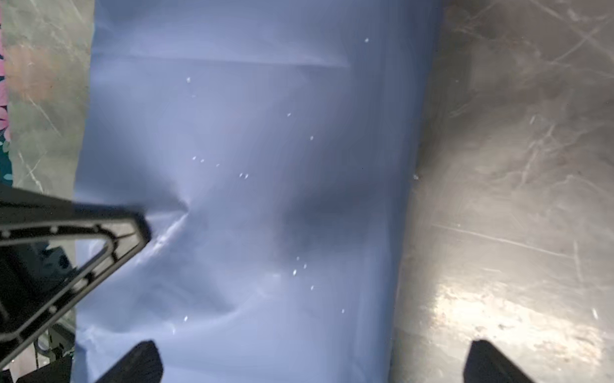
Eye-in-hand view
Question: Is point column 186, row 303 less than 13 in out from the lens? True or false?
Answer: true

Question: Is point column 472, row 65 less than 20 in out from the lens? True or false?
Answer: true

Question: Is point column 30, row 212 less than 2 in out from the lens? True or false?
Answer: false

